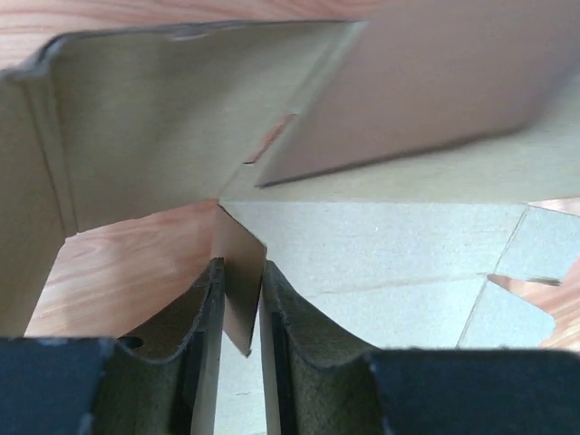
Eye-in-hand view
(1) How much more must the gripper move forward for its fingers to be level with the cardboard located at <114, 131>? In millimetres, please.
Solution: 13 mm
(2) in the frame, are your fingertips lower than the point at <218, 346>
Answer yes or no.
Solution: no
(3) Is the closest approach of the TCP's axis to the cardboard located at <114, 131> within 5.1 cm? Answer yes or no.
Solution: no
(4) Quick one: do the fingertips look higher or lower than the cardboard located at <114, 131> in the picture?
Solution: lower
